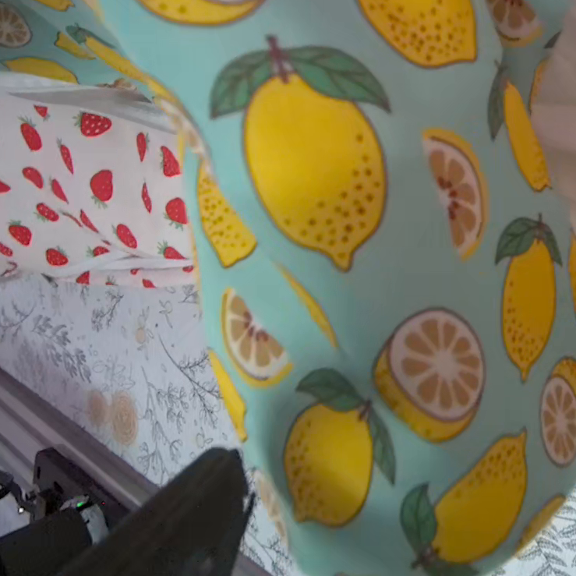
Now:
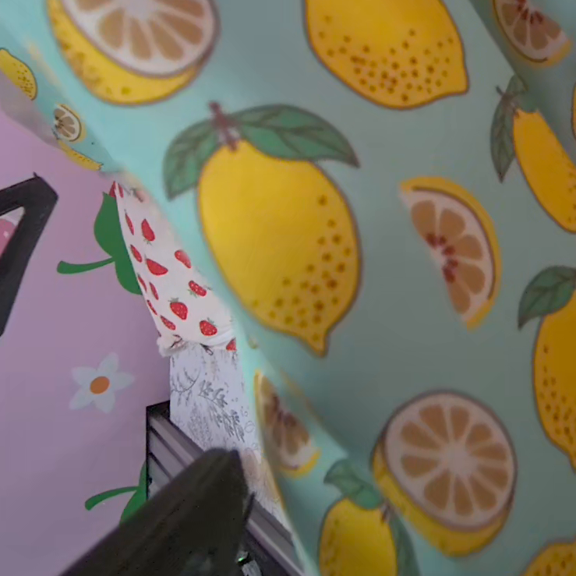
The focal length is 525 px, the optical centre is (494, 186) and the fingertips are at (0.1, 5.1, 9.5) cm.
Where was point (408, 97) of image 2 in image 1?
[431, 57]
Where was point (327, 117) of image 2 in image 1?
[368, 65]
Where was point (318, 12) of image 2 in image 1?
out of view
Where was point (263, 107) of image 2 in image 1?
[316, 47]
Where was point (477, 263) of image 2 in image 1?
[471, 207]
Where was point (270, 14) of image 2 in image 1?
out of view
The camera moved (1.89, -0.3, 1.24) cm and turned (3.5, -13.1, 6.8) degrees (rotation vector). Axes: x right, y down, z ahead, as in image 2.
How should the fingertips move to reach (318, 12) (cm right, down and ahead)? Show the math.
Match in image 1: out of view, so can't triangulate
Depth by eye ≈ 7.9 cm
Right of the camera ≈ -2.7 cm
Down from the camera ≈ -2.4 cm
Offset = (right, down, depth) − fingertips = (-2.7, -2.4, 7.9) − (0.1, 5.1, 9.5) = (-2.8, -7.5, -1.6) cm
Between the fingers? no
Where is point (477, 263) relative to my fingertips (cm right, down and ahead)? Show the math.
Match in image 1: (471, 207)
Lens distortion: small
Without the rotation = (471, 207) rotated by (-3.5, 13.1, -6.8) degrees = (597, 235)
Disparity in x = 597 − 477 = 120 px
Pixels from centre = 597 − 494 = 103 px
Depth = (focal length × move right − pixels from centre × move ahead) / disparity = (525 × 1.89 − 103 × 1.24) / 120 = (992.25 − 127.72) / 120 = 864.53 / 120 = 7.2 cm
Right of the camera = (x − centre x) × depth / focal length = (477 − 494) × 7.2 / 525 = -0.2 cm
Down from the camera = (y − centre y) × depth / focal length = (263 − 186) × 7.2 / 525 = 1.1 cm
Offset = (right, down, depth) − fingertips = (-0.2, 1.1, 7.2) − (0.1, 5.1, 9.5) = (-0.3, -4.0, -2.3) cm
Between the fingers? no
